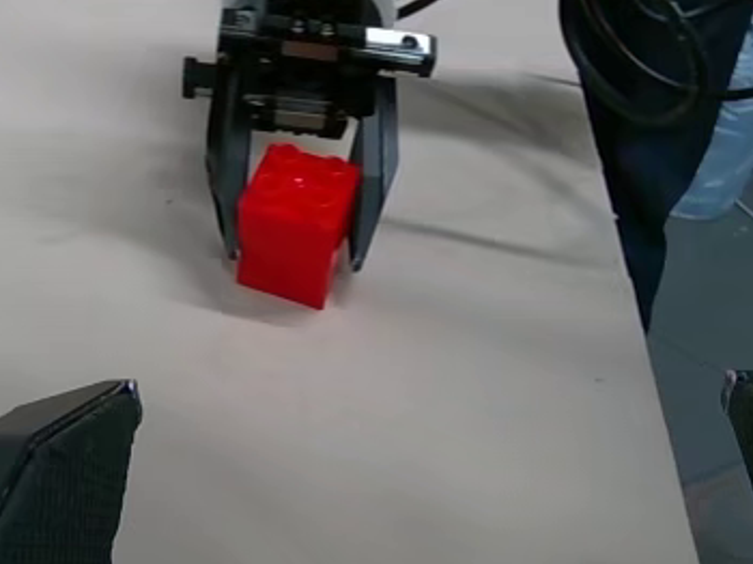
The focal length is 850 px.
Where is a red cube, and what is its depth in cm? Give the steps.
Position in the image: (300, 199)
Opposite edges: (271, 293), (311, 156)
Size in pixels = √((311 − 271)² + (293 − 156)²) = 143 px
Real size ≈ 4.7 cm
Distance = focal length × real size / size in pixels = 850 × 4.7 / 143 = 27.9 cm
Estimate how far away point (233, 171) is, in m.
0.285
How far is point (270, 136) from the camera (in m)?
0.347
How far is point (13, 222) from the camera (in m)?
0.299
